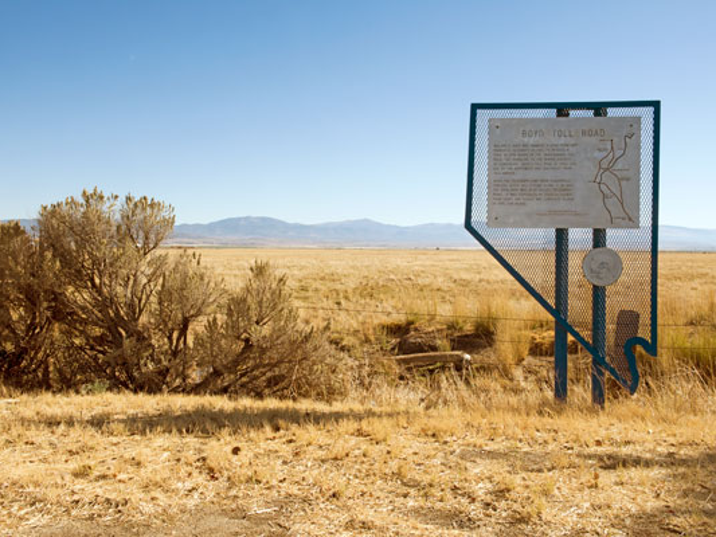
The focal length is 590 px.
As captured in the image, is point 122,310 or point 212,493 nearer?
point 212,493

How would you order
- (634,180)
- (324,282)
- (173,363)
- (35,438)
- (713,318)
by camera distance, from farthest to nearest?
1. (324,282)
2. (713,318)
3. (173,363)
4. (634,180)
5. (35,438)

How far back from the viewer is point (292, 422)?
6.06 m

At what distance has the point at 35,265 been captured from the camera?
28.6ft

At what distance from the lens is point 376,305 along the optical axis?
17718mm

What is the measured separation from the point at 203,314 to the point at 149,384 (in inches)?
50.5

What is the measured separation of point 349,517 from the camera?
374 centimetres

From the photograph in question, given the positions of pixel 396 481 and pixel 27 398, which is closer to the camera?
pixel 396 481

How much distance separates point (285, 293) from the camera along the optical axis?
930cm

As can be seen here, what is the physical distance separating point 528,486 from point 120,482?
9.62 ft

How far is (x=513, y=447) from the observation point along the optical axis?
17.1 ft

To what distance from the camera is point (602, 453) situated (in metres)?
5.01

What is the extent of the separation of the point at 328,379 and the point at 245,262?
42.3m

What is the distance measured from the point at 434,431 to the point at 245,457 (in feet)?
6.03

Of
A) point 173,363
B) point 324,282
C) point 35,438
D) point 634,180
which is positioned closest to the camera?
point 35,438

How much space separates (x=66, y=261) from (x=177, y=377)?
92.6 inches

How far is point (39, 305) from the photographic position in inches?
345

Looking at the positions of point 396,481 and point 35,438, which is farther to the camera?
point 35,438

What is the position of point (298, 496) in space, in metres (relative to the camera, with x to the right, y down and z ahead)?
(-0.41, 1.57, 4.09)

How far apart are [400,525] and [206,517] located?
4.04 feet

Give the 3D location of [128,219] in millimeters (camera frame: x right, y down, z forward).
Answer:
(-3462, -738, 8950)

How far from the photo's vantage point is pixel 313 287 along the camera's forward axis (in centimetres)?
2464

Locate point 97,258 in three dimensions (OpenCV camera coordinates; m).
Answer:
(-3.74, -0.14, 8.51)
